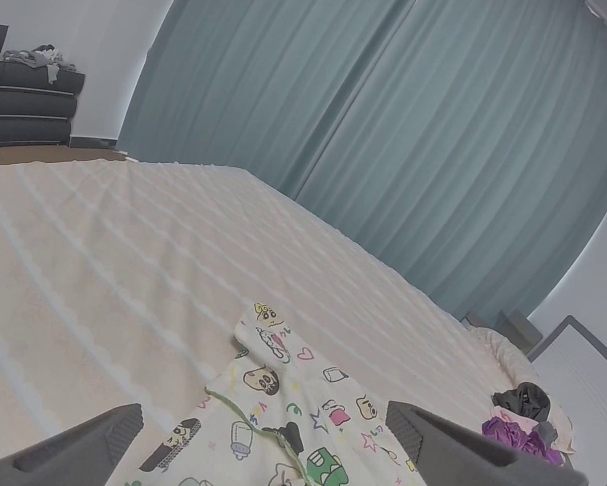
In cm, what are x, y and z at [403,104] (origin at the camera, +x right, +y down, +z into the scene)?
(56.3, -76.8, 134.5)

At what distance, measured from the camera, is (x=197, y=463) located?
0.148 meters

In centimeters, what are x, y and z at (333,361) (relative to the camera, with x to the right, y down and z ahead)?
(5.2, 18.5, 38.4)

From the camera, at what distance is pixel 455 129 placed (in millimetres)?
1308

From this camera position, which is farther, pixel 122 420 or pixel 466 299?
pixel 466 299

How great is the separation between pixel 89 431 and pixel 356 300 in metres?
0.648

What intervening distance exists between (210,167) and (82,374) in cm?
101.5

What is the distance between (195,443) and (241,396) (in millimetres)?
72

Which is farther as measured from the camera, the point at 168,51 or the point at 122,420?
the point at 168,51

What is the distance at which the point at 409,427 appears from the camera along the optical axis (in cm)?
7.1

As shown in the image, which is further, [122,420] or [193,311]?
[193,311]

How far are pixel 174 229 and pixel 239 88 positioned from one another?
4.679 feet

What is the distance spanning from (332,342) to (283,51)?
1.658m

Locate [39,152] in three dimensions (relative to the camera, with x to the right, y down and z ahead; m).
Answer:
(-1.654, -0.668, 1.114)

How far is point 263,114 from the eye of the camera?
1.508 m

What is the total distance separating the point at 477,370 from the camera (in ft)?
2.499

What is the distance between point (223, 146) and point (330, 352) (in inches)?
61.33

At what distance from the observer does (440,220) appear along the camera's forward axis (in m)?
1.422

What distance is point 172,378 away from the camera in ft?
0.689

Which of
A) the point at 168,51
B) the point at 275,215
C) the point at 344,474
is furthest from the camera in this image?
the point at 168,51

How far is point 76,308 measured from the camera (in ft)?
0.663

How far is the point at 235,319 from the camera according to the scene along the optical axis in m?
0.341

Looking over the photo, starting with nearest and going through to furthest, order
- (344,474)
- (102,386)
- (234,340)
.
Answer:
(102,386), (344,474), (234,340)
